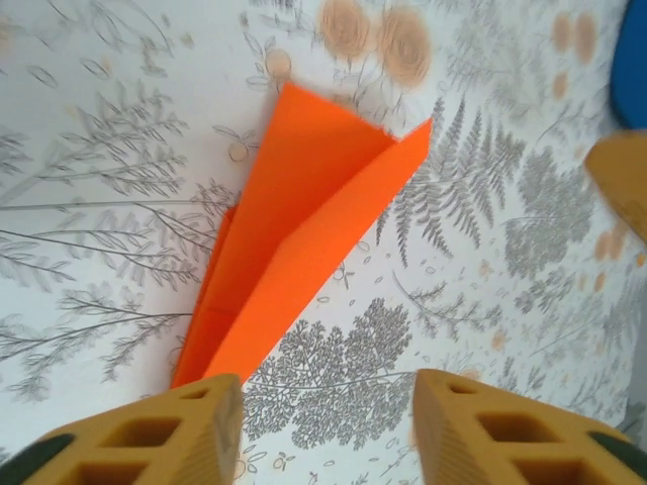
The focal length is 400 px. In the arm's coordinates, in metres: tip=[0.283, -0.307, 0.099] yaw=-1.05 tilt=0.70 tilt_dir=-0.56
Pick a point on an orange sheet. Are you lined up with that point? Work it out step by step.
Orange sheet: pixel (329, 171)
Where the gripper would land if lowered vertically: (202, 307)
Gap right in the picture ~ 0.059 m
Gap up in the picture ~ 0.054 m
Picture right, in the arm's axes = (cos(yaw), sin(yaw)) = (cos(-1.05), sin(-1.05)) = (0.498, -0.867)
Picture up, in the arm's axes = (-sin(yaw), cos(yaw)) = (0.867, 0.498)
Move = gap right * picture right + gap up * picture up = 0.059 * (0.498, -0.867) + 0.054 * (0.867, 0.498) = (0.076, -0.024) m
New position = tip + move = (0.283, -0.307) + (0.076, -0.024) = (0.359, -0.331) m
Length of the move = sqrt(0.076**2 + (-0.024)**2) = 0.080 m
Lined up (within 0.02 m)? 0.080 >= 0.02, so no
